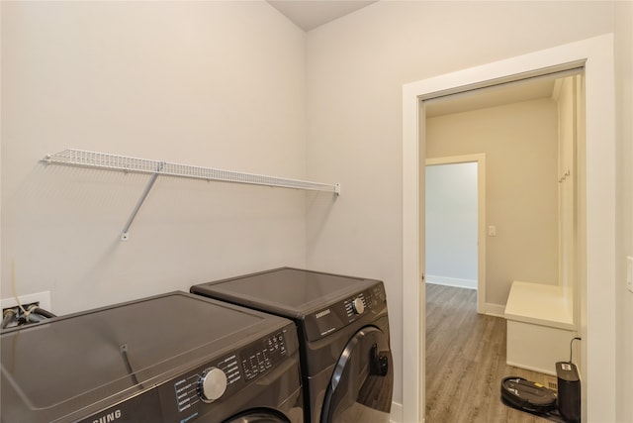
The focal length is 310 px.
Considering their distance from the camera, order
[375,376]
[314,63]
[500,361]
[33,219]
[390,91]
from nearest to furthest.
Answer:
1. [33,219]
2. [375,376]
3. [390,91]
4. [314,63]
5. [500,361]

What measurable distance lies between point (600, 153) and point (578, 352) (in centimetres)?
175

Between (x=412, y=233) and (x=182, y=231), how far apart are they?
4.09 feet

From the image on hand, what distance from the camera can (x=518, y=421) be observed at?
1.99 metres

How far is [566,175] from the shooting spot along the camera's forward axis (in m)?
2.81

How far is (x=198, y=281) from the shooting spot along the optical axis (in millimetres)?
1532

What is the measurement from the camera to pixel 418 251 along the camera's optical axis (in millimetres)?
1775

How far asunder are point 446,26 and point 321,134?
962mm

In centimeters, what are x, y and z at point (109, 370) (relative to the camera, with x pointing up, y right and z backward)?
(-35, -45, -67)

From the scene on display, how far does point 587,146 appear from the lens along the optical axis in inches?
52.6

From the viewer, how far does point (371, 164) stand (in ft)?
6.42

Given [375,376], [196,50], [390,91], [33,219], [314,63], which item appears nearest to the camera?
[33,219]

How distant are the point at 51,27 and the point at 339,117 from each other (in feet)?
4.90

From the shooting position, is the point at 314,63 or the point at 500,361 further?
the point at 500,361

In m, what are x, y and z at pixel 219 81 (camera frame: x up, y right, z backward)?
(0.70, -0.53, -1.66)

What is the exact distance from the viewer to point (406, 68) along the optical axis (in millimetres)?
1825

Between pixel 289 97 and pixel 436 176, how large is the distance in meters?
4.10

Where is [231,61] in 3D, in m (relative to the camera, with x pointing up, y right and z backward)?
(0.84, -0.48, -1.73)

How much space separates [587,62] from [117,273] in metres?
2.19

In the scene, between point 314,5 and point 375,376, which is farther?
point 314,5

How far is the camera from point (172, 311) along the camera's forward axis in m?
1.10

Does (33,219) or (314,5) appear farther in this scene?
(314,5)

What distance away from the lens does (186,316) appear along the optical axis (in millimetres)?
1039
